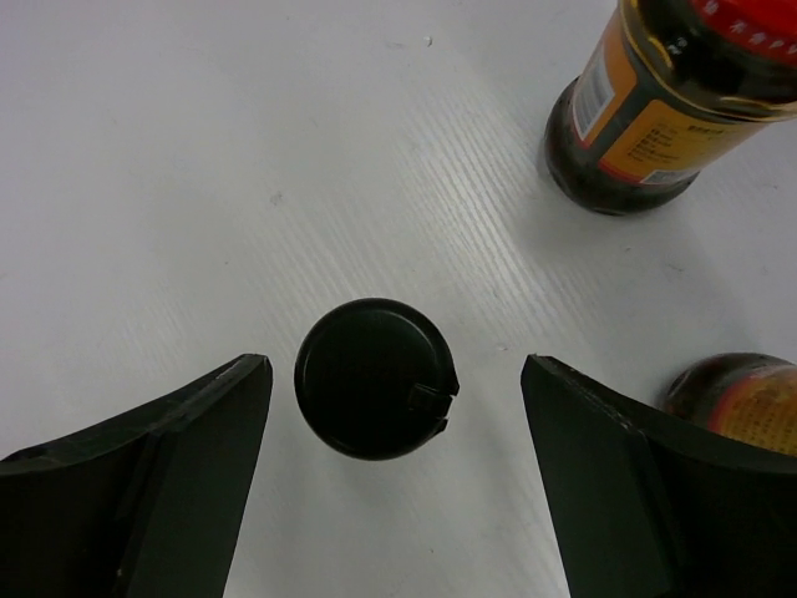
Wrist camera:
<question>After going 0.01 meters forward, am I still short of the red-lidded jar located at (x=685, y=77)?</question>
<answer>Yes</answer>
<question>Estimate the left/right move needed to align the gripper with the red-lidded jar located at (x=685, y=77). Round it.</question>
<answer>0.07 meters to the right</answer>
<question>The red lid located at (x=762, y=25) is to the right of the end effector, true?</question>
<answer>Yes</answer>
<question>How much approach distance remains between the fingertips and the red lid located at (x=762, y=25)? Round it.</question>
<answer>0.03 meters</answer>
